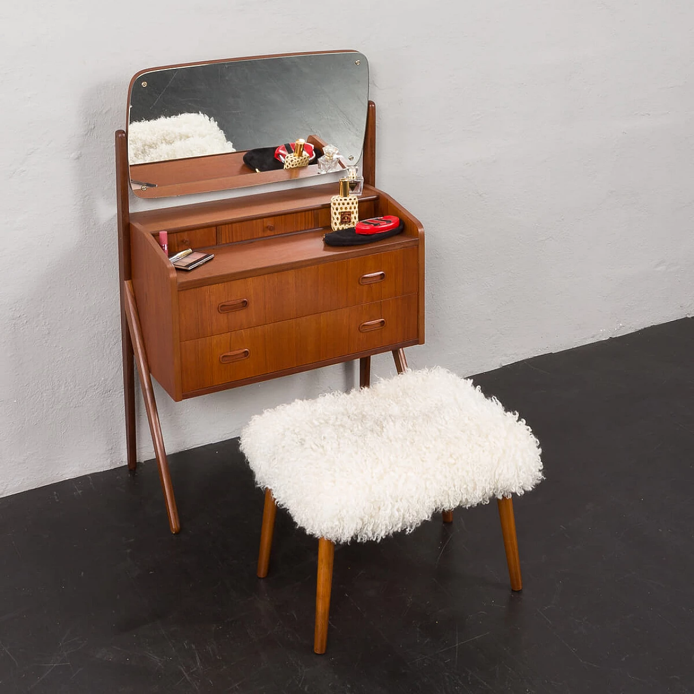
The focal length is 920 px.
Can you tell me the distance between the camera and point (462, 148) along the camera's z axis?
10.5 feet

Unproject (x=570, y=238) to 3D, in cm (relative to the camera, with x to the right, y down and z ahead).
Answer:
(88, -42, 360)

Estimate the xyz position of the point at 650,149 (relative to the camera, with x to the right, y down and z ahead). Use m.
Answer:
(1.21, -0.79, 3.65)

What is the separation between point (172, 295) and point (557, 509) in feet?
4.31

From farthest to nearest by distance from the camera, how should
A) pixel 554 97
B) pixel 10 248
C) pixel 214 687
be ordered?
pixel 554 97, pixel 10 248, pixel 214 687

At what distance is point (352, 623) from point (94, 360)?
117 centimetres

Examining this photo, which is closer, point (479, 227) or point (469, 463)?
point (469, 463)

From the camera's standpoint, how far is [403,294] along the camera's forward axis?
280 cm

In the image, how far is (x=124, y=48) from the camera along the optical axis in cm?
253

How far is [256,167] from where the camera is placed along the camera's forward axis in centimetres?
280

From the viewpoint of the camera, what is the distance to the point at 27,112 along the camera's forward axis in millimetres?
2479

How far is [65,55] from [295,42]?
679mm

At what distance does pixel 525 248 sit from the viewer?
3506 mm

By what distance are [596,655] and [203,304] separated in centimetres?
134

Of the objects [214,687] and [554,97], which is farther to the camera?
[554,97]

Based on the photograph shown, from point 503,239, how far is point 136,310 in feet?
4.73

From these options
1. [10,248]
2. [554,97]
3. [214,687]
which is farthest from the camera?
[554,97]

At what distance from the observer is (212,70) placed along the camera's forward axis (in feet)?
8.55

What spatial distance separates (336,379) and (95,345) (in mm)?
868

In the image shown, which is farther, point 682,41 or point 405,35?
point 682,41

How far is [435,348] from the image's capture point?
3459 mm

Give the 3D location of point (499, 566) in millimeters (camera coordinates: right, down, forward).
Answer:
(419, 605, 2527)

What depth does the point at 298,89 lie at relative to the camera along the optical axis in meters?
2.75
